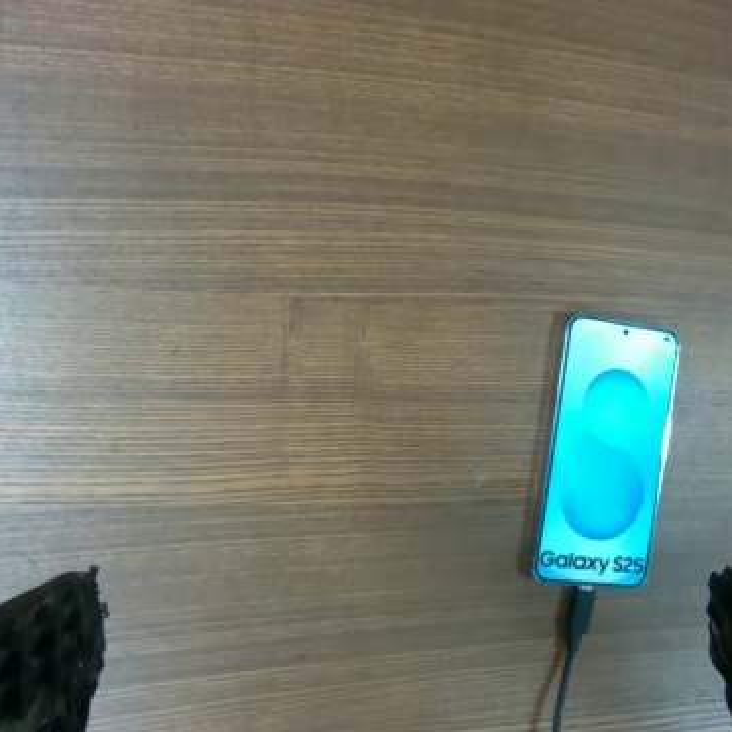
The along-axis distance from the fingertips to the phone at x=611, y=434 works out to 24.1 cm.
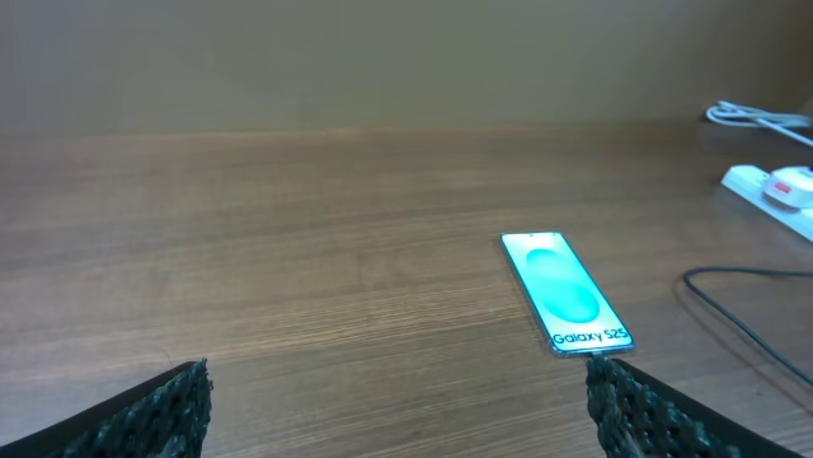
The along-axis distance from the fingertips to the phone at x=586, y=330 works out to 19.5 cm.
